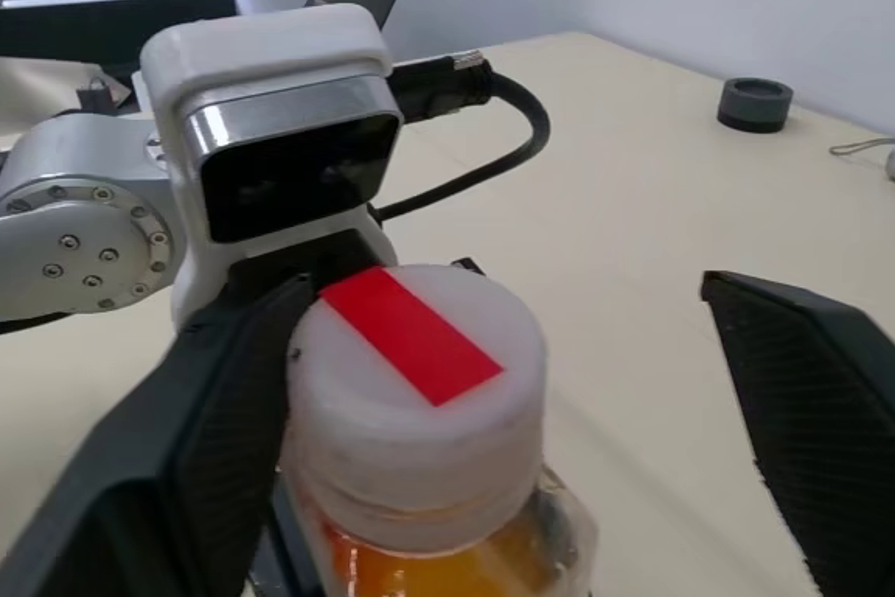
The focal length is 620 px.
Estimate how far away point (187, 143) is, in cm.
11.5
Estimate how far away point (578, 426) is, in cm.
29.2
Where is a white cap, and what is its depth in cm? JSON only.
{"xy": [414, 474], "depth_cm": 8.4}
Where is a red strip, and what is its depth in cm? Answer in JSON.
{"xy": [417, 341], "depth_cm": 9.5}
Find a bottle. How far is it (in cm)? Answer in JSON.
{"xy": [431, 504], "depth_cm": 8.6}
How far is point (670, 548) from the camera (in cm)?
24.2
